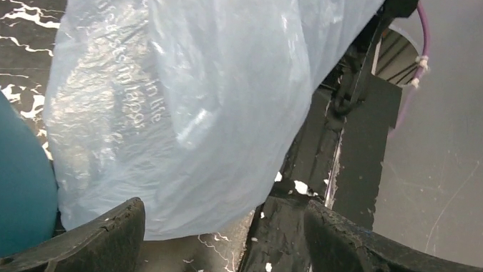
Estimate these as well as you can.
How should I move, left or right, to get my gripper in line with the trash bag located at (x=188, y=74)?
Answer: Easy: left.
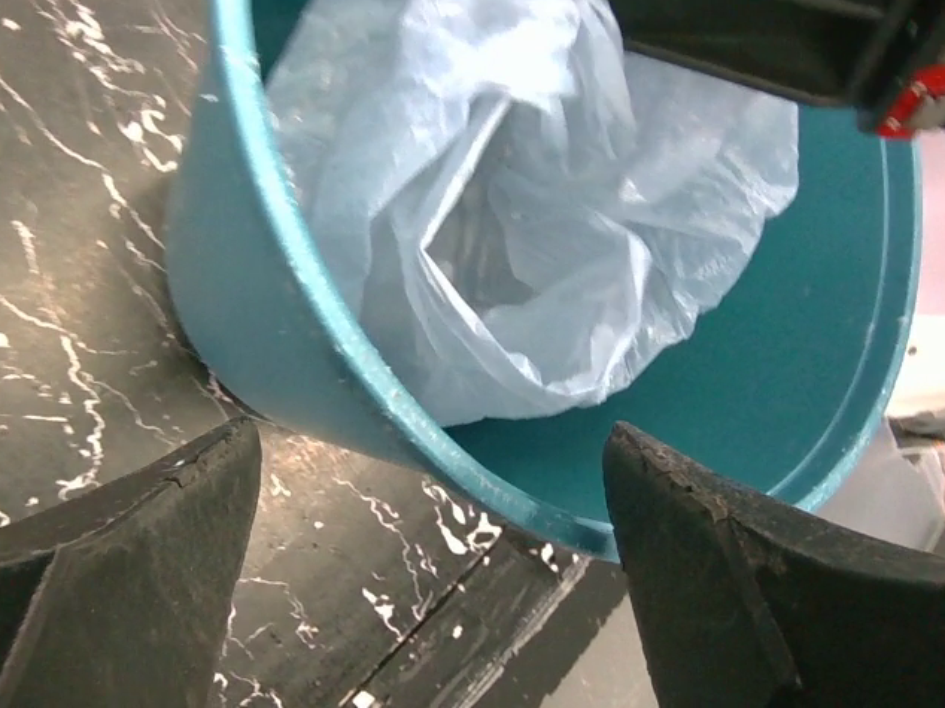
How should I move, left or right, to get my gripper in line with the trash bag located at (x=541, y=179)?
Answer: Easy: right.
